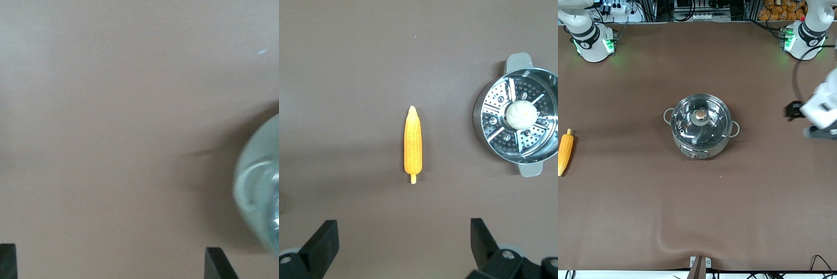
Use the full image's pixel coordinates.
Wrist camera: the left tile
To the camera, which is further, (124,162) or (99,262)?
(99,262)

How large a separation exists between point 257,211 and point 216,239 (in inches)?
6.63

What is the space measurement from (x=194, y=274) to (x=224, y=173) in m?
0.202

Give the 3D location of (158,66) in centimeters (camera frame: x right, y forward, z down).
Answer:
(3.0, 49.5, -11.3)

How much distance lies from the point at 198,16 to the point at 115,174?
279 mm

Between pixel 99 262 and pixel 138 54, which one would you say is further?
pixel 99 262

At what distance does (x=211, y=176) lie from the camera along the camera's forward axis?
1.773 feet

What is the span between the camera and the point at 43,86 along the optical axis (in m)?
0.498

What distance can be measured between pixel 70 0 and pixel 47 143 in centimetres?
22.4

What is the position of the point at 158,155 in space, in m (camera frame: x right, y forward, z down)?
(0.032, 0.530, 0.027)

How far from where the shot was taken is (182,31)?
1.584 feet

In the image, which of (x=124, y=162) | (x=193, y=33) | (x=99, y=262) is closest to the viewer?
(x=193, y=33)

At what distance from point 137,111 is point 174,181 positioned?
13.5cm

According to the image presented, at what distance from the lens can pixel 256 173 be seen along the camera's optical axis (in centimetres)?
42.8

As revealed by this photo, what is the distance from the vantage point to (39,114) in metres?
0.508

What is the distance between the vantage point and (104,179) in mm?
537

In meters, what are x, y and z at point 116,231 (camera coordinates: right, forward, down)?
(-0.042, 0.561, 0.162)

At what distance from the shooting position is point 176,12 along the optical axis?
476mm

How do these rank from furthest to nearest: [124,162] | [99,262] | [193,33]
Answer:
[99,262] → [124,162] → [193,33]

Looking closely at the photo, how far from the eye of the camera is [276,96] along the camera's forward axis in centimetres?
51.0

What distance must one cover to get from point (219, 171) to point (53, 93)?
30.0 centimetres

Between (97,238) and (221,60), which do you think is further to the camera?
(97,238)

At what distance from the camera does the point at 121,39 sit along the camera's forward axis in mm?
484
